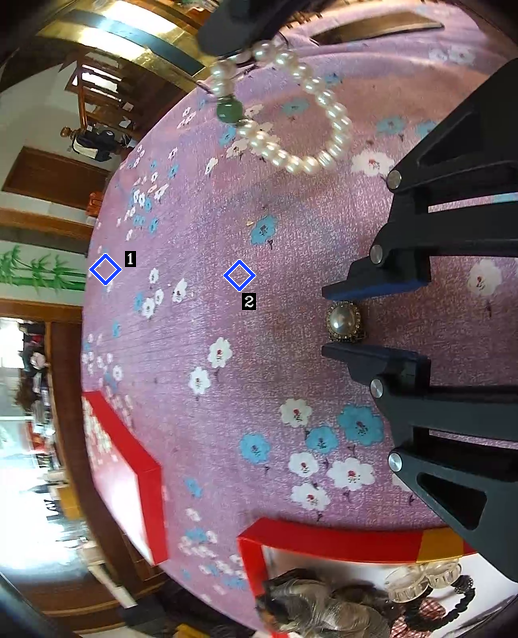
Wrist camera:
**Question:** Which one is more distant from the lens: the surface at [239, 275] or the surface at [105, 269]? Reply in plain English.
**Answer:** Of the surface at [239, 275] and the surface at [105, 269], the one farther from the camera is the surface at [105, 269].

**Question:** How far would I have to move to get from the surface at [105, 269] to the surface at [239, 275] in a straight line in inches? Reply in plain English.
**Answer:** The real-world distance between the surface at [105, 269] and the surface at [239, 275] is approximately 13.5 inches.

